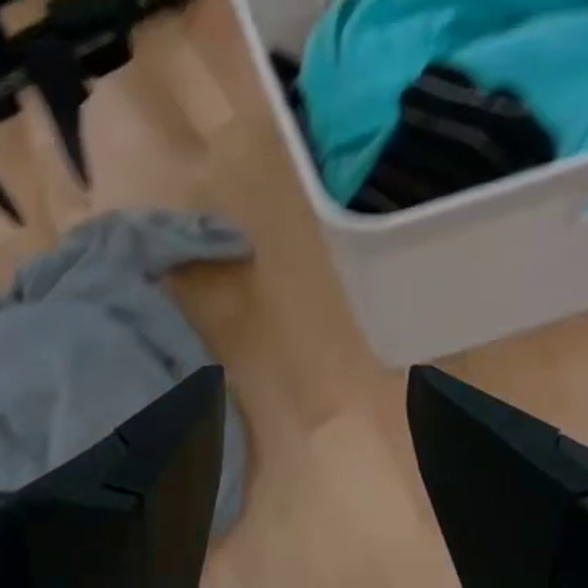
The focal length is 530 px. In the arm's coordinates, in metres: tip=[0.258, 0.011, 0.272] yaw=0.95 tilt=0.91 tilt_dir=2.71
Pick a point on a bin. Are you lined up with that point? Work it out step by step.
Bin: pixel (523, 231)
Going straight down, the gripper lands at: (384, 533)
Gap right in the picture ≈ 0.080 m
Gap up in the picture ≈ 0.101 m
Picture right, in the arm's axes = (cos(yaw), sin(yaw)) = (cos(0.95), sin(0.95)) = (0.582, 0.813)
Picture up, in the arm's axes = (-sin(yaw), cos(yaw)) = (-0.813, 0.582)
Move = gap right × picture right + gap up × picture up = 0.080 × (0.582, 0.813) + 0.101 × (-0.813, 0.582) = (-0.036, 0.124) m
Target = tip + move = (0.258, 0.011) + (-0.036, 0.124) = (0.222, 0.135) m
Distance to move = √((-0.036)² + 0.124²) = 0.129 m
Lined up (within 0.02 m)? 0.129 ≥ 0.02, so no
